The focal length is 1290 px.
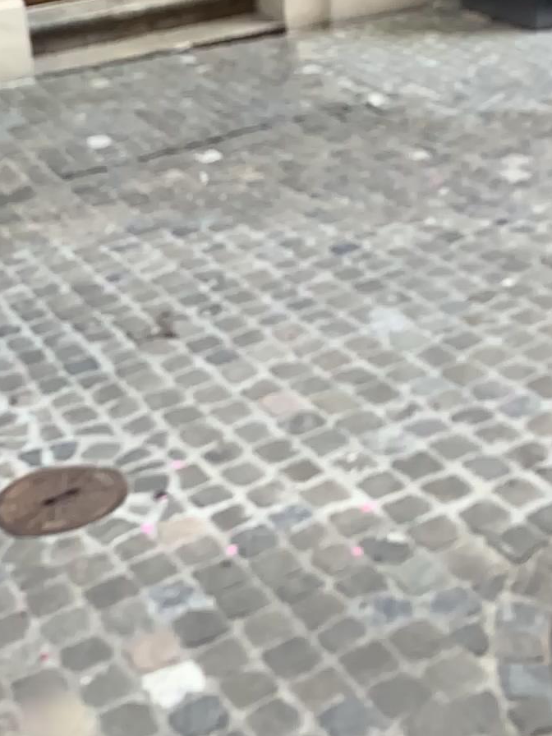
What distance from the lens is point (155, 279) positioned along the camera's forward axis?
382 cm

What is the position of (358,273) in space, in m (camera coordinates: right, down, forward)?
(0.24, -0.27, 3.70)

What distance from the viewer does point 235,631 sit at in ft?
7.60

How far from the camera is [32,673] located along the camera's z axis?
7.44 ft

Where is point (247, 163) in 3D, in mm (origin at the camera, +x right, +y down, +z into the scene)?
(-104, -754, 4698)

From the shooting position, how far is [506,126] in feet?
15.9

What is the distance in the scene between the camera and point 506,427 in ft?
9.29

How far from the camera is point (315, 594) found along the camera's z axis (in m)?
2.39

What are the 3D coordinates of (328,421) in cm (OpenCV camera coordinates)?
(12, 12, 295)

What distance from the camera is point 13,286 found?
12.8ft

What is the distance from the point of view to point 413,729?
2045 millimetres

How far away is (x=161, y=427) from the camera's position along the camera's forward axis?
3.01m
